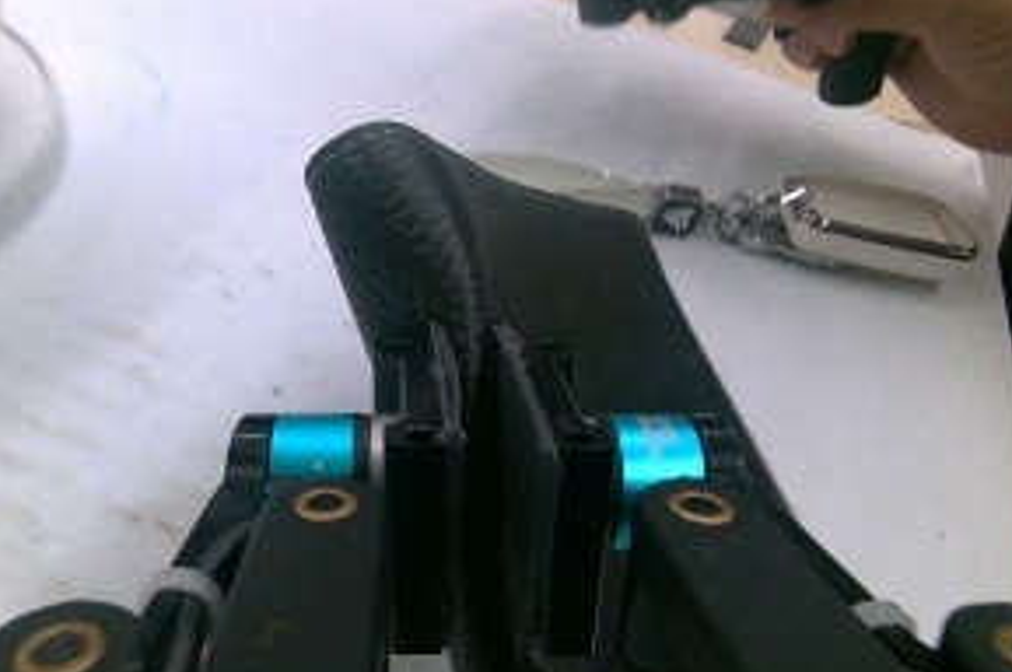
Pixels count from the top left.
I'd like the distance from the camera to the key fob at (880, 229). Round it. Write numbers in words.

Twenty-five centimetres

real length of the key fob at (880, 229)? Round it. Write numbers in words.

Seven centimetres

